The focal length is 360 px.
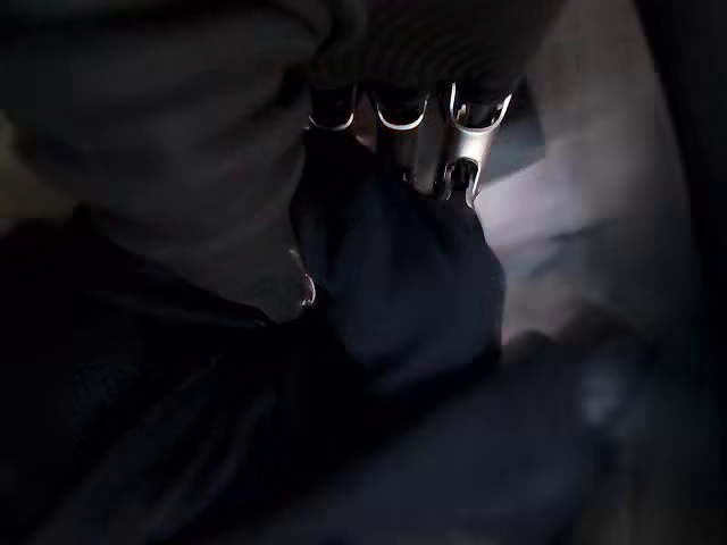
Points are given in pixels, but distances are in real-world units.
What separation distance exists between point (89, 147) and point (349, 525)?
0.10 m

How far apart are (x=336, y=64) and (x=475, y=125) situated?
48 millimetres

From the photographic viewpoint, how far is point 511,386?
0.382ft

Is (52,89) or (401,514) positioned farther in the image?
(401,514)

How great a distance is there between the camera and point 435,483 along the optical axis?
10.4cm

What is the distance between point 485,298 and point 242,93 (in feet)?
0.28

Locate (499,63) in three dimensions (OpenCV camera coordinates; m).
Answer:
(0.030, -0.045, 0.071)

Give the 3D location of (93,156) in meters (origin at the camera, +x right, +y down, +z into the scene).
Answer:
(-0.039, -0.021, 0.056)

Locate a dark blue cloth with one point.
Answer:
[409,283]

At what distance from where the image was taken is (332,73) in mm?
69

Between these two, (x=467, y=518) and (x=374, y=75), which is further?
(x=467, y=518)

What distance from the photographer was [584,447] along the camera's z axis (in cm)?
11.8

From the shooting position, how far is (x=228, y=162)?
2.43 inches

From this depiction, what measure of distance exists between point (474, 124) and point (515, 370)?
0.08 meters

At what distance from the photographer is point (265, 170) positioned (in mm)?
70

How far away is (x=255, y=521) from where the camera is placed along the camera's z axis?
4.13 inches

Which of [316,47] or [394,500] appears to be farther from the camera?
[394,500]

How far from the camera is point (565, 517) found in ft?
0.38
